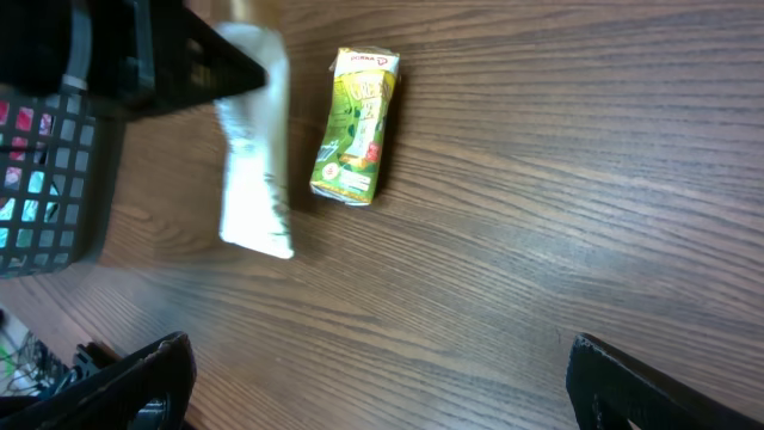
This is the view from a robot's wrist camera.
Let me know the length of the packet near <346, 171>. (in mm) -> Maybe 132 mm.
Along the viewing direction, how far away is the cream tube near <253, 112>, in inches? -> It's 12.3 in away.
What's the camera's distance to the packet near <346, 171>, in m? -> That's 0.324 m.
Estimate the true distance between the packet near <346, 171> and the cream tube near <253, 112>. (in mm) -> Around 88 mm, point to point.
